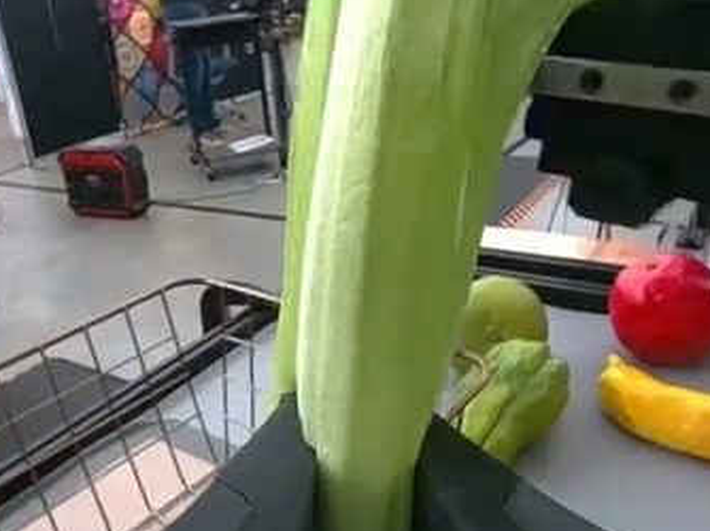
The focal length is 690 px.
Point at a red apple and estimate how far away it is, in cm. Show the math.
Pixel: (668, 296)
Opposite edges: (670, 255), (670, 366)
Apparent size = 366 - 255 = 111 px
Actual size ≈ 8.0 cm
Distance from the camera = focal length · actual size / apparent size = 690 · 8.0 / 111 = 49.7 cm
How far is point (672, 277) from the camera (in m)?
0.488
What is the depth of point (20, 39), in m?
4.551
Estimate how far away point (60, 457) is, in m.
0.480
